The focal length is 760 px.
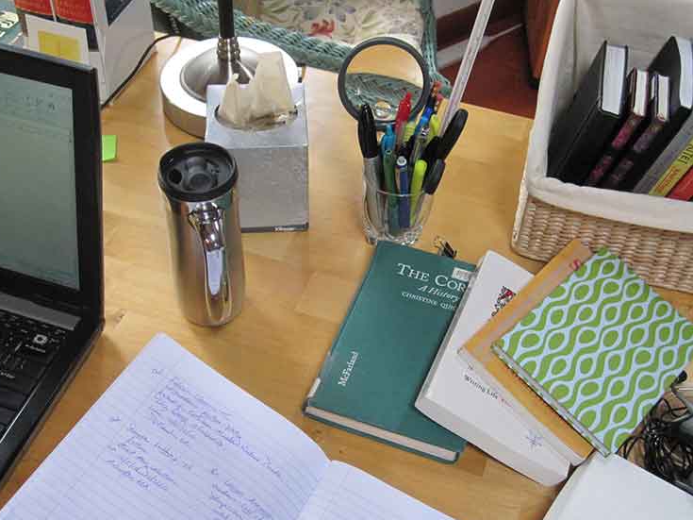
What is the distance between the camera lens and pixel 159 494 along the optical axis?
65cm

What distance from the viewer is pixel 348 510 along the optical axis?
665mm

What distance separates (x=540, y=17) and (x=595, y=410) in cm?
189

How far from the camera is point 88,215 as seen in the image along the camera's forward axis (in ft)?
2.23

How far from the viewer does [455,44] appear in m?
2.59

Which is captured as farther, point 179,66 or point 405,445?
point 179,66

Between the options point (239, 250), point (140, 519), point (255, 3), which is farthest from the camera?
point (255, 3)

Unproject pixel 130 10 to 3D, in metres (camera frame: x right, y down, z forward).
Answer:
(-0.29, -0.33, 1.02)

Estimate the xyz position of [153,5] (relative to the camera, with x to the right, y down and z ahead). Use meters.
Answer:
(-0.33, -0.43, 1.30)

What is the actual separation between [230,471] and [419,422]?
0.59 ft

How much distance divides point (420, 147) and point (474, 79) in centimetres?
170

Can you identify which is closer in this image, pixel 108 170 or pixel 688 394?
pixel 688 394

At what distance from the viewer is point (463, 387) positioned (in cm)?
72

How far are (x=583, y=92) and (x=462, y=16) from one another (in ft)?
5.80

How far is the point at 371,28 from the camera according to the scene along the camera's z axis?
5.65 feet

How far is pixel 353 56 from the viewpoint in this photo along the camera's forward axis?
0.92 metres

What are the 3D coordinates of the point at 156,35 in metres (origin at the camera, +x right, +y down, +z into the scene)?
(-0.28, -0.33, 1.13)

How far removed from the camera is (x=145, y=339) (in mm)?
788

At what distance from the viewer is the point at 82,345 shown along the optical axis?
29.0 inches

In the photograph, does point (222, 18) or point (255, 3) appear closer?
point (222, 18)

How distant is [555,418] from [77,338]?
1.52 ft

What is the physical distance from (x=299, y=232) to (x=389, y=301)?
161 mm

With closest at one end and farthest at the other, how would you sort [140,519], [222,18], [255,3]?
[140,519] < [222,18] < [255,3]
